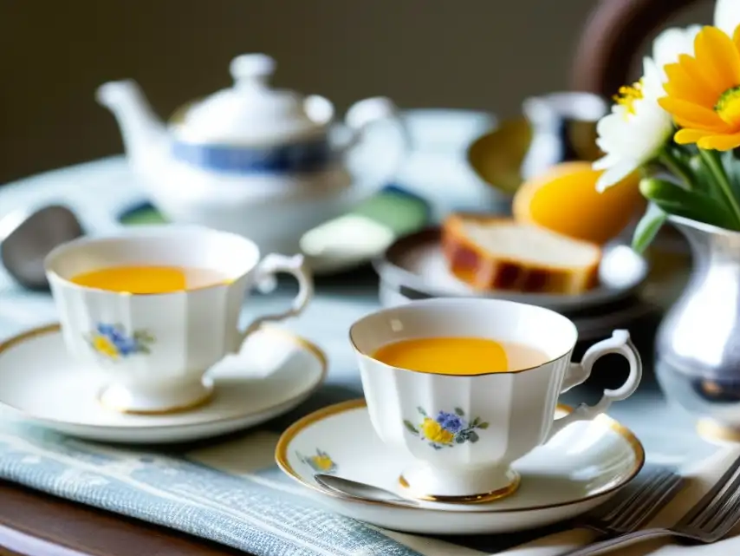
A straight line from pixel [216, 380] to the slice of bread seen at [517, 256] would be 19.6 cm long.
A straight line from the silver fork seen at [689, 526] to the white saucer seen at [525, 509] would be 7.3 cm long.
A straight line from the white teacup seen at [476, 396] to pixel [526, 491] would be 5.8 cm long.
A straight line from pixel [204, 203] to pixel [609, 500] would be 37.2 cm long.
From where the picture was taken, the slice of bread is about 100.3 cm away.
